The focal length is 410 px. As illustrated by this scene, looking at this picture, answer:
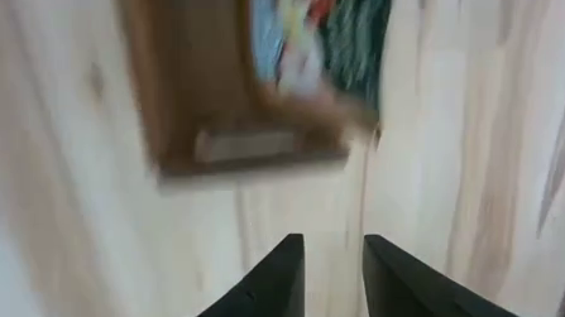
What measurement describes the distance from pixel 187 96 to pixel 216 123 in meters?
0.022

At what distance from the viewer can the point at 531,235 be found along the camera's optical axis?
273 mm

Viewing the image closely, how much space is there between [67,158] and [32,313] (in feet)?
0.316

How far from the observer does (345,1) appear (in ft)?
0.422

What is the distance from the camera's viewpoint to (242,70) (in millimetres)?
189

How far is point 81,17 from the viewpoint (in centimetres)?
17.5

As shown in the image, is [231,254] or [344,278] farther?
[344,278]

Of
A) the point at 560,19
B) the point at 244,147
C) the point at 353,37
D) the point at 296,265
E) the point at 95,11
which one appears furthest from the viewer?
the point at 560,19

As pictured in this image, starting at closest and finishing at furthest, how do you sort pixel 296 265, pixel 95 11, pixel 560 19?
pixel 296 265 → pixel 95 11 → pixel 560 19

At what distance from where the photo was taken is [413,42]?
0.205 meters

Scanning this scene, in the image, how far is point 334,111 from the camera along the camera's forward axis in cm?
14.4

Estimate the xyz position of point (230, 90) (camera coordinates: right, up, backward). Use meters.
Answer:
(-0.024, 0.031, -0.191)

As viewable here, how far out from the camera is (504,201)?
257 millimetres

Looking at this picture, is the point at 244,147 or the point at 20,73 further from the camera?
the point at 20,73

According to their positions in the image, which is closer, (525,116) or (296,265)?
(296,265)

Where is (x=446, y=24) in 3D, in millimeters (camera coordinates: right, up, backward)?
(82, 67, -205)

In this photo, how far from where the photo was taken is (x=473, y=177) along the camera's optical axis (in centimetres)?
24.5

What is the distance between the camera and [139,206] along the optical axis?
21.2 cm

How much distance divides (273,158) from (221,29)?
0.231 ft

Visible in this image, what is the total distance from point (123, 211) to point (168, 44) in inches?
3.47

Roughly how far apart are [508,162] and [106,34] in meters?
0.229

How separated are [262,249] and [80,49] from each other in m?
0.136

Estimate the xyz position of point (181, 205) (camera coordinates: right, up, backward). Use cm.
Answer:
(-5.3, -2.5, -21.6)
